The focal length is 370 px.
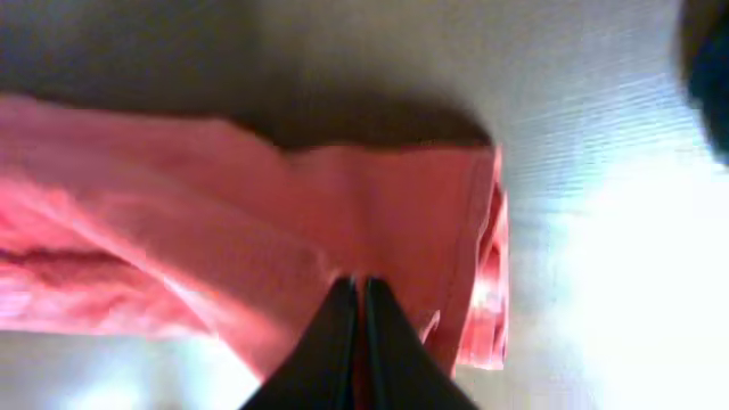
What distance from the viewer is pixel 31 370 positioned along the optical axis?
0.538 metres

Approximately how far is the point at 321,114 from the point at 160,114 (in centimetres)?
12.4

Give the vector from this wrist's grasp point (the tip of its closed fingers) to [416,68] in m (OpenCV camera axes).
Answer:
(0.030, -0.108, 0.106)

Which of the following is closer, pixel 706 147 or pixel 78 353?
pixel 706 147

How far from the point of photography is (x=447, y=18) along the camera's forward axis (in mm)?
186

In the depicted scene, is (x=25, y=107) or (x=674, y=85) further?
(x=25, y=107)

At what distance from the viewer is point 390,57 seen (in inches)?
7.94

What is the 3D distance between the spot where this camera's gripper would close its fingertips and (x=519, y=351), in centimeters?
22.6

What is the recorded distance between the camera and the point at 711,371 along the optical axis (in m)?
0.237

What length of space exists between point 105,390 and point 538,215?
1.939 ft

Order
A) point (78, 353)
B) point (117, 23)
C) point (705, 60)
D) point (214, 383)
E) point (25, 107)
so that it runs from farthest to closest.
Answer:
point (78, 353)
point (214, 383)
point (25, 107)
point (117, 23)
point (705, 60)

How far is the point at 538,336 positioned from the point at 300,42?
9.91 inches

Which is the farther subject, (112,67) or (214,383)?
(214,383)

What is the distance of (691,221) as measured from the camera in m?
0.198

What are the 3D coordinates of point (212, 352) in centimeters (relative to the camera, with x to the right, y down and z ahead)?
(-15.5, 15.5, 38.2)

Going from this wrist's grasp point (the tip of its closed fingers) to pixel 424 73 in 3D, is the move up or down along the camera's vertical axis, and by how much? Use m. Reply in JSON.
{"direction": "up", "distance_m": 0.106}

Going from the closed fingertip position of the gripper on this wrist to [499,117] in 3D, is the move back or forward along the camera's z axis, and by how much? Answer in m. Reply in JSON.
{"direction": "forward", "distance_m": 0.106}

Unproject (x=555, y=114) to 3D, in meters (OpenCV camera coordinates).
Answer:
(0.102, -0.047, 0.192)

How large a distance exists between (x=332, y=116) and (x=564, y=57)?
0.128 meters

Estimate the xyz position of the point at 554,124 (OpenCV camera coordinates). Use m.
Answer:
(0.102, -0.042, 0.195)

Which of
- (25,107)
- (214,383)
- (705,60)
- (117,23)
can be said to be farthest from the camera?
(214,383)

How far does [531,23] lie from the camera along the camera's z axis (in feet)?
0.580

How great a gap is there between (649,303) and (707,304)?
0.028m

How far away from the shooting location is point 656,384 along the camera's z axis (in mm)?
253

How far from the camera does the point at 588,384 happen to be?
0.269m

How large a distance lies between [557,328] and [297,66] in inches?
9.59

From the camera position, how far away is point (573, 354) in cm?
26.0
